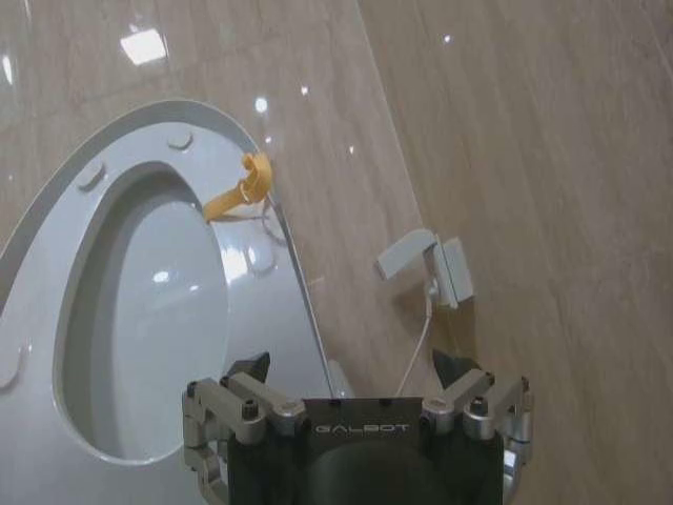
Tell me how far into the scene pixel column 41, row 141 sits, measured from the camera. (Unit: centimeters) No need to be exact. In this image, the depth of pixel column 41, row 141 is roughly 79 cm.
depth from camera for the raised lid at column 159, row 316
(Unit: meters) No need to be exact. In camera coordinates, the raised lid at column 159, row 316 has a depth of 0.47 m.
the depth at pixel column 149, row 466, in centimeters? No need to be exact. In this image, the depth of pixel column 149, row 466 is roughly 35 cm.
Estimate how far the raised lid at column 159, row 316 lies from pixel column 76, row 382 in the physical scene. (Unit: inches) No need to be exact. The actual distance between pixel column 76, row 382 and the raised lid at column 159, row 316 is close to 4 in.
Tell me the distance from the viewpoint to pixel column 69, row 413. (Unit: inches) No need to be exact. Along the camera's viewing axis, pixel column 69, row 413 is 16 in out.
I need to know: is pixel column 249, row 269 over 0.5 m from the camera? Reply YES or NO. NO.
